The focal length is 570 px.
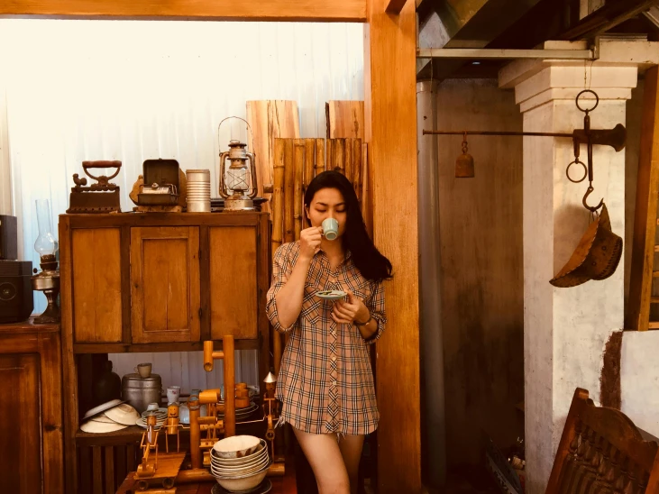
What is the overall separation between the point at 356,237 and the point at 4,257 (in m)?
2.31

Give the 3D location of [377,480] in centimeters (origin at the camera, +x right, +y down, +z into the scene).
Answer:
(27, 131, 321)

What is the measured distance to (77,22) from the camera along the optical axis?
13.7 ft

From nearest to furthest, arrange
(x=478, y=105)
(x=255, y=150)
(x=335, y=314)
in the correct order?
(x=335, y=314) < (x=255, y=150) < (x=478, y=105)

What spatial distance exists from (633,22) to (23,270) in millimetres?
4098

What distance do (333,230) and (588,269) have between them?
166 centimetres

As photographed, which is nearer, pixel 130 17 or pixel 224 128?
pixel 130 17

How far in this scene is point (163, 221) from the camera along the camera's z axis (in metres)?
3.28

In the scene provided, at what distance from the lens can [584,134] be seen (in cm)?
330

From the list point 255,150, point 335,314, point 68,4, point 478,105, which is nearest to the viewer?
point 335,314

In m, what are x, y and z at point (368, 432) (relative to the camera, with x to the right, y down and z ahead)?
(0.18, 0.85, 2.61)

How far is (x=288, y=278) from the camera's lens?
2611 millimetres

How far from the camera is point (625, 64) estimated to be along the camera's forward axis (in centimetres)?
343

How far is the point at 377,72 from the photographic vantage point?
3.11 metres

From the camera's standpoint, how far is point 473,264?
16.5 ft

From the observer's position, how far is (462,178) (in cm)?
499

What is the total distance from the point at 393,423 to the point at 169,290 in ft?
4.86

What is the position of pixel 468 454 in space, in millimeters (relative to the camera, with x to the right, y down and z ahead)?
(1221, 1827, 5036)

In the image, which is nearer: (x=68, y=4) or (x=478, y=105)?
(x=68, y=4)

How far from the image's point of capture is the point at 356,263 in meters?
2.73

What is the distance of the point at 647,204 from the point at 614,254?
55 centimetres

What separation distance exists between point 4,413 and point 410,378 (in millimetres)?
2318

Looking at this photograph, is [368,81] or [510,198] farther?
[510,198]
